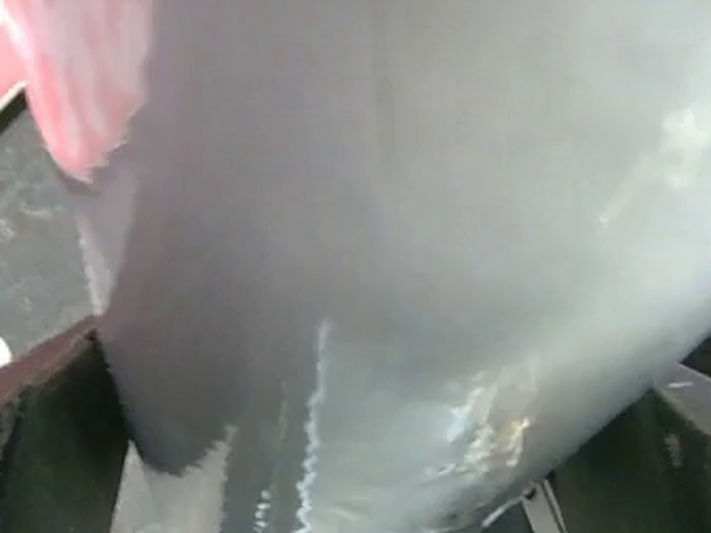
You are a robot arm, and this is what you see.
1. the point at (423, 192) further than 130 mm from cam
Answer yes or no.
no
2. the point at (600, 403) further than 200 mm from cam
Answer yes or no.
no
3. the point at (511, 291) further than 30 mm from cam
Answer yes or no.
yes
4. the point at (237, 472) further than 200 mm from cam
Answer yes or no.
no
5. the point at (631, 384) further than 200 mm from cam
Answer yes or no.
no
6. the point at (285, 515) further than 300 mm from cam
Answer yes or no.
no
